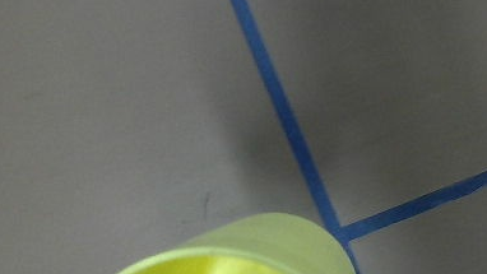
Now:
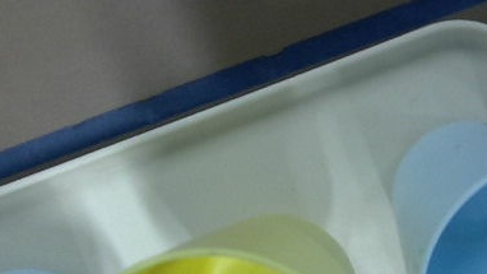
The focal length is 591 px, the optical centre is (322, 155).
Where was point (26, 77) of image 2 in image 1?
out of view
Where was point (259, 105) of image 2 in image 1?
out of view
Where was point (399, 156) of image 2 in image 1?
out of view
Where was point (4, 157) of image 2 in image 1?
out of view
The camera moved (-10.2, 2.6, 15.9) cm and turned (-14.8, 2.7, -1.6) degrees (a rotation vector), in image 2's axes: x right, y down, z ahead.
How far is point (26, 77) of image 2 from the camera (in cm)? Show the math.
Match in image 1: out of view, so can't triangulate
Estimated depth ~ 21.5 cm
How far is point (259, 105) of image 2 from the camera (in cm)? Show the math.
Match in image 1: out of view, so can't triangulate
Estimated depth ~ 22.4 cm
